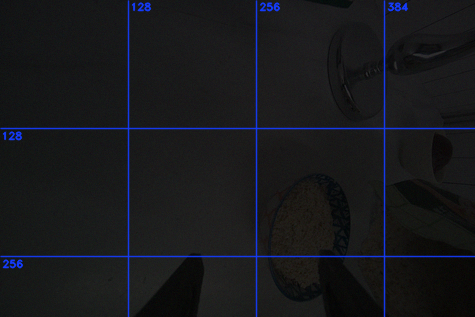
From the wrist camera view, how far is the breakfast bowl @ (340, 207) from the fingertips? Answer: About 0.154 m straight-line.
